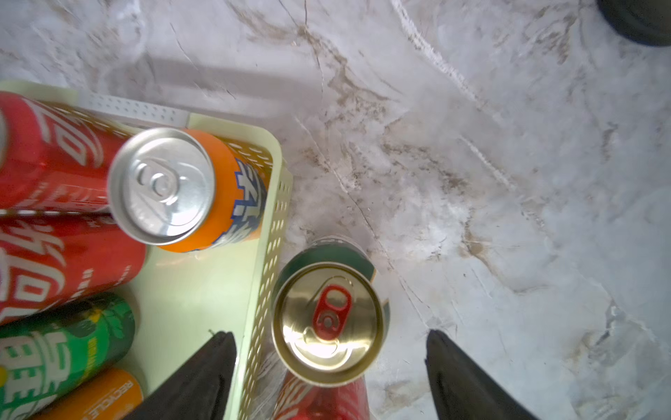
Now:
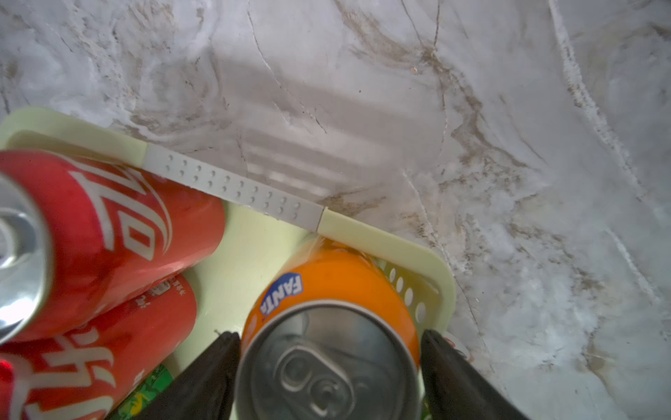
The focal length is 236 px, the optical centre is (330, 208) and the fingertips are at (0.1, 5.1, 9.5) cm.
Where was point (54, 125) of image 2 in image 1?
[21, 89]
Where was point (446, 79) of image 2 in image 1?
[317, 46]
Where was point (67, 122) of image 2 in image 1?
[29, 85]
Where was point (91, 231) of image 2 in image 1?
[32, 128]
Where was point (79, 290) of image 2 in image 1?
[23, 163]
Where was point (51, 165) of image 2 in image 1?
[11, 95]
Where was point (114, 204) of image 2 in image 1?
[52, 120]
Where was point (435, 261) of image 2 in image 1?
[266, 136]
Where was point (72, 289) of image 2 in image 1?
[18, 161]
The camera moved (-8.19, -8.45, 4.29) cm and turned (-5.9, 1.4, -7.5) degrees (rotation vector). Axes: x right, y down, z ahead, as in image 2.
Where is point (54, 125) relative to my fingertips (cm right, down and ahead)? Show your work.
Match in image 1: (21, 89)
Lens distortion: small
Corrected for the turn = (21, 89) rotated by (5.9, -1.4, 7.5) degrees = (4, 7)
Disparity in y = 7 - 125 = -118 px
Pixels from centre = 7 - 208 = -201 px
Depth = (focal length * move down - pixels from centre * move ahead) / disparity = (236 * (-8.45) - (-201) * 4.29) / (-118) = (-1994.2 - (-862.29)) / (-118) = -1131.91 / (-118) = 9.6 cm
Right of the camera ≈ -11.3 cm
Down from the camera ≈ -3.2 cm
Offset = (right, down, depth) - fingertips = (-11.3, -3.2, 9.6) - (0.1, 5.1, 9.5) = (-11.4, -8.3, 0.1) cm
Would the fingertips close on that exact spot? no
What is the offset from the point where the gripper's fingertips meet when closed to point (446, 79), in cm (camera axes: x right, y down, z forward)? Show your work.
Match in image 1: (317, 46)
Lens distortion: small
Corrected for the turn = (317, 46) rotated by (5.9, -1.4, 7.5) degrees = (335, 7)
Disparity in x = 335 - 446 = -111 px
Pixels from centre = 335 - 330 = 5 px
Depth = (focal length * move right - pixels from centre * move ahead) / disparity = (236 * (-8.19) - 5 * 4.29) / (-111) = (-1932.84 - 21.45) / (-111) = -1954.29 / (-111) = 17.6 cm
Right of the camera ≈ 8.6 cm
Down from the camera ≈ -9.0 cm
Offset = (right, down, depth) - fingertips = (8.6, -9.0, 17.6) - (0.1, 5.1, 9.5) = (8.5, -14.1, 8.1) cm
Would the fingertips close on that exact spot? no
